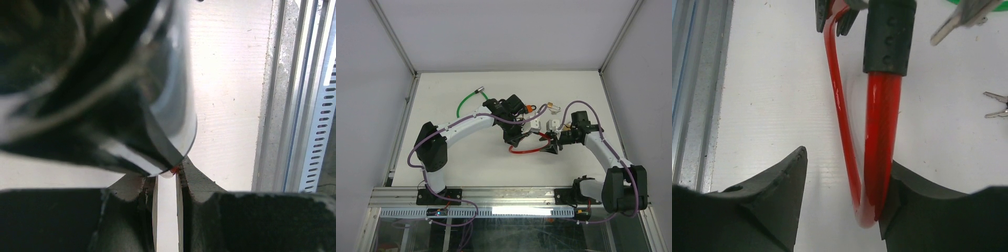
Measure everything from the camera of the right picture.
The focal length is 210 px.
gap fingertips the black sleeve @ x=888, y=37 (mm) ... 96
